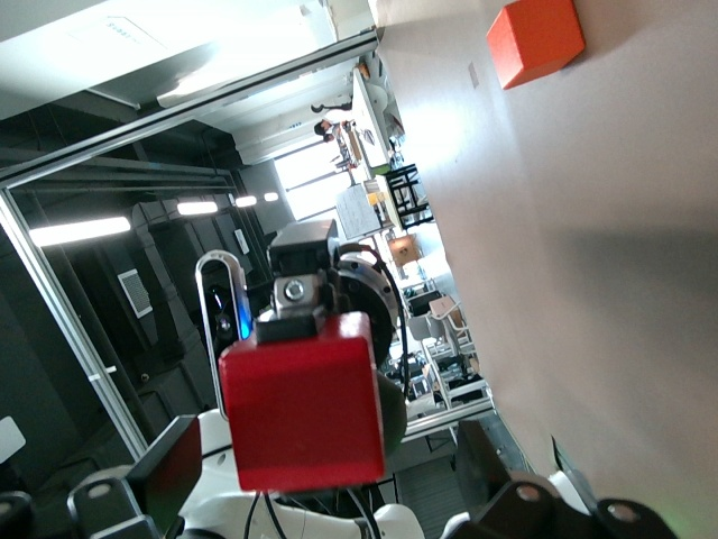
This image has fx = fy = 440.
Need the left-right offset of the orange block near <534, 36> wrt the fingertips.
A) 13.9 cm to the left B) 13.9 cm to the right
B)
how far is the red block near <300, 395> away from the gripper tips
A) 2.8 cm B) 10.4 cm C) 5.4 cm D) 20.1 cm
C)
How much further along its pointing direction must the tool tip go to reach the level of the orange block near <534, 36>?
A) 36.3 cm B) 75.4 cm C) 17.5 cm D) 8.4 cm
C)
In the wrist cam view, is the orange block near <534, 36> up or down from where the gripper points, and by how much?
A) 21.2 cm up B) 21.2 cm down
A)
